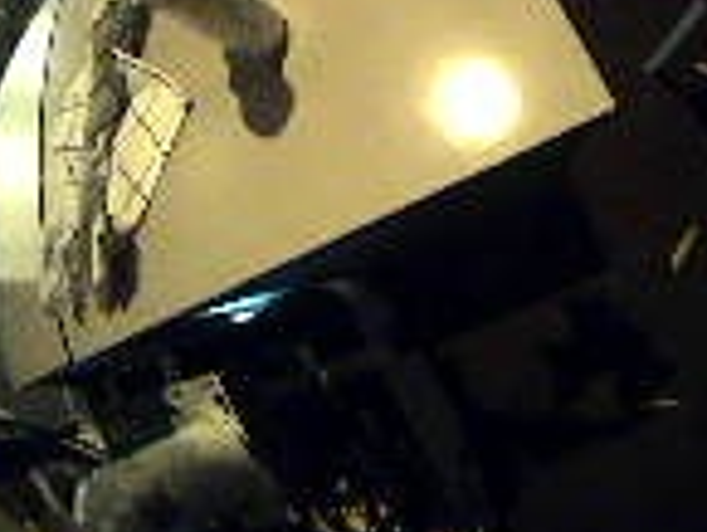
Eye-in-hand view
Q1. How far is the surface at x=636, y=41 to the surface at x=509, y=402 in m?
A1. 1.202

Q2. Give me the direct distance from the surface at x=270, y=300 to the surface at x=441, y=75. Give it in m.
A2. 0.693

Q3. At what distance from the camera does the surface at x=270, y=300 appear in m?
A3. 0.862

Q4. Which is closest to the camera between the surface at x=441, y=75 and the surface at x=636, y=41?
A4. surface at x=441, y=75

